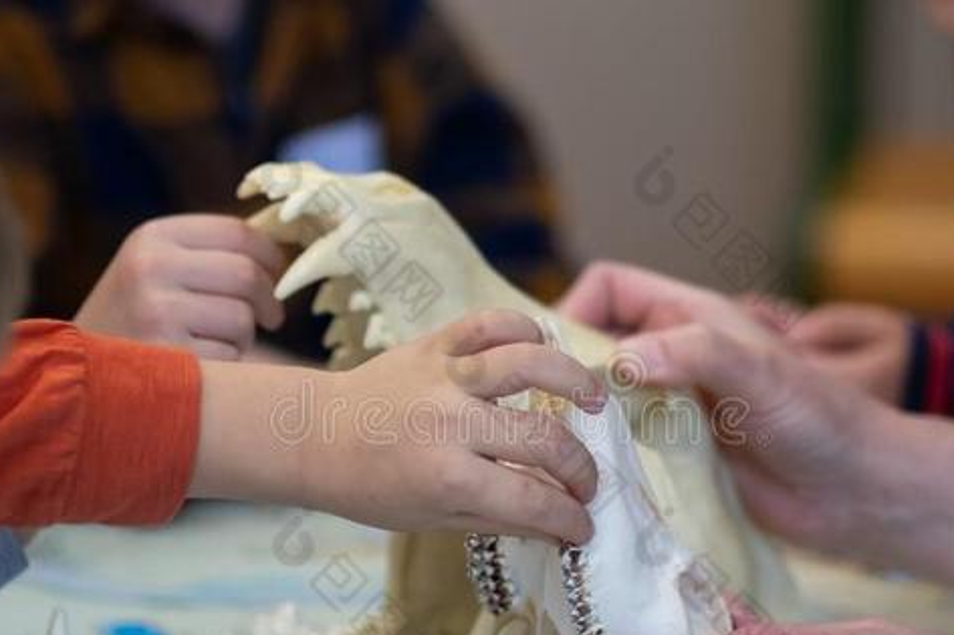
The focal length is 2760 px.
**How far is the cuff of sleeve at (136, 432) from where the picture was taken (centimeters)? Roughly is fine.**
113 cm

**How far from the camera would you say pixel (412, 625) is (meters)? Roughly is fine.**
1.34 m

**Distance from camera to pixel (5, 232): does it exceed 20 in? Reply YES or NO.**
YES

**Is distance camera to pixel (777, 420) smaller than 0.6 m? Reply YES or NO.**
NO

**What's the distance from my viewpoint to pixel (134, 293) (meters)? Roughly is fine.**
1.29 m

